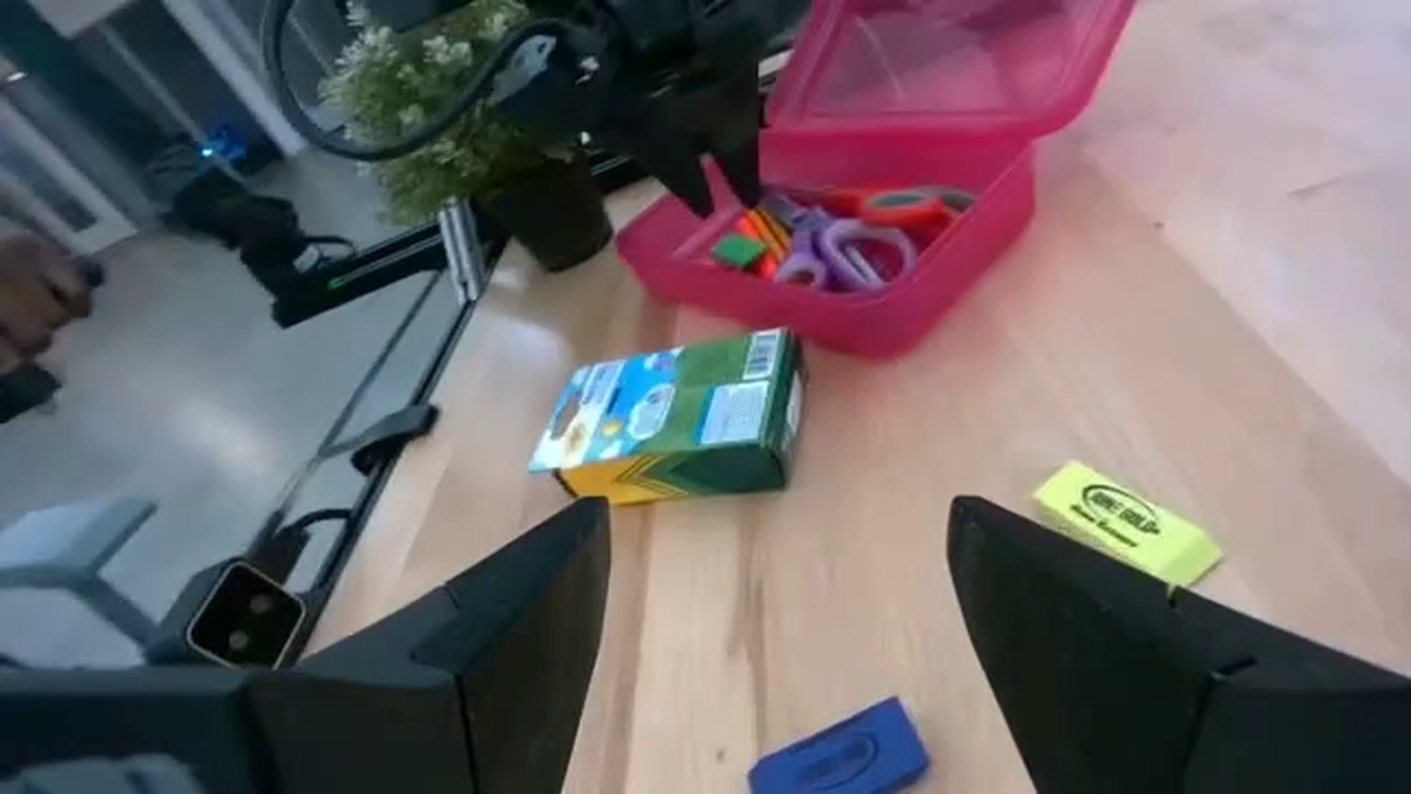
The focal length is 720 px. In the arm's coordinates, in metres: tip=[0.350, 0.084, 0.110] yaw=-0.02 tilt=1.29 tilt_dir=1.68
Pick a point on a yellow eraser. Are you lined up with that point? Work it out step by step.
Yellow eraser: pixel (1099, 510)
Where the gripper would land if it went straight down: below the image
Gap right in the image ≈ 0.067 m
Gap up in the image ≈ 0.074 m
Image right, in the arm's axes = (cos(yaw), sin(yaw)) = (cos(-0.02), sin(-0.02)) = (1.000, -0.020)
Image up, in the arm's axes = (-sin(yaw), cos(yaw)) = (0.020, 1.000)
Move = gap right · image right + gap up · image up = 0.067 · (1.000, -0.020) + 0.074 · (0.020, 1.000) = (0.068, 0.073) m
Target = tip + move = (0.350, 0.084) + (0.068, 0.073) = (0.418, 0.157) m
Distance to move = √(0.068² + 0.073²) = 0.100 m
Lined up (within 0.02 m)? 0.100 ≥ 0.02, so no
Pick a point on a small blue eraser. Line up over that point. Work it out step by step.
Small blue eraser: pixel (860, 759)
Where the gripper would land if it went straight down: below the image
Gap right in the image ≈ -0.019 m
Gap up in the image ≈ 0.017 m
Image right, in the arm's axes = (cos(yaw), sin(yaw)) = (cos(-0.02), sin(-0.02)) = (1.000, -0.020)
Image up, in the arm's axes = (-sin(yaw), cos(yaw)) = (0.020, 1.000)
Move = gap right · image right + gap up · image up = -0.019 · (1.000, -0.020) + 0.017 · (0.020, 1.000) = (-0.019, 0.017) m
Target = tip + move = (0.350, 0.084) + (-0.019, 0.017) = (0.331, 0.101) m
Distance to move = √((-0.019)² + 0.017²) = 0.025 m
Lined up to begin with (within 0.02 m)? 0.025 ≥ 0.02, so no
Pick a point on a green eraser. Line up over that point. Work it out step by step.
Green eraser: pixel (737, 252)
Where the gripper would land if it went straight down: below the image
Gap right in the image ≈ -0.038 m
Gap up in the image ≈ 0.299 m
Image right, in the arm's axes = (cos(yaw), sin(yaw)) = (cos(-0.02), sin(-0.02)) = (1.000, -0.020)
Image up, in the arm's axes = (-sin(yaw), cos(yaw)) = (0.020, 1.000)
Move = gap right · image right + gap up · image up = -0.038 · (1.000, -0.020) + 0.299 · (0.020, 1.000) = (-0.032, 0.300) m
Target = tip + move = (0.350, 0.084) + (-0.032, 0.300) = (0.318, 0.384) m
Distance to move = √((-0.032)² + 0.300²) = 0.302 m
Lined up to begin with (within 0.02 m)? 0.302 ≥ 0.02, so no
